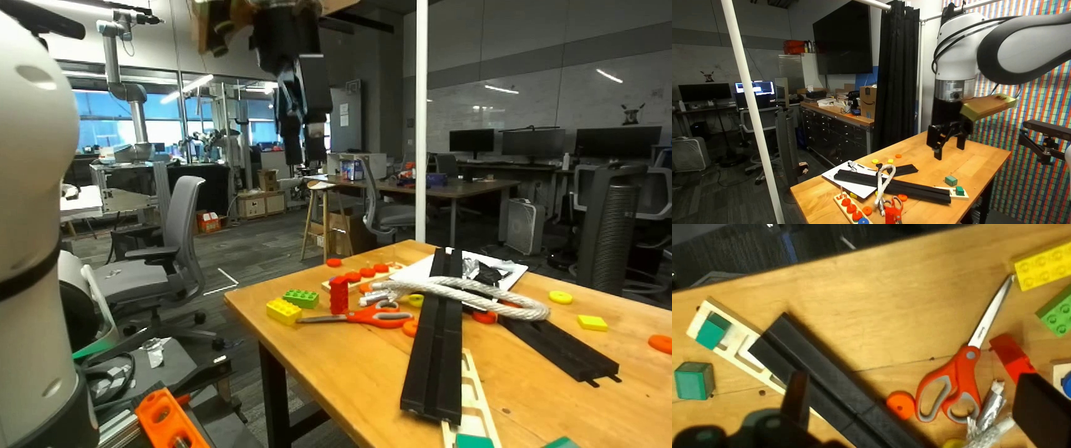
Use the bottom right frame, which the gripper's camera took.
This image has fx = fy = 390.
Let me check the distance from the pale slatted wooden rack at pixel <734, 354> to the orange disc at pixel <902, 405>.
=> 22.4 centimeters.
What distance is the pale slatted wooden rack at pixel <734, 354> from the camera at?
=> 48.2 centimeters.
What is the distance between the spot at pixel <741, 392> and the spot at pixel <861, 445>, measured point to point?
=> 17.6 centimeters.
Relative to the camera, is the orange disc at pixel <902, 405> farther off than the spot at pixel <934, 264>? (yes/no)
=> Yes.
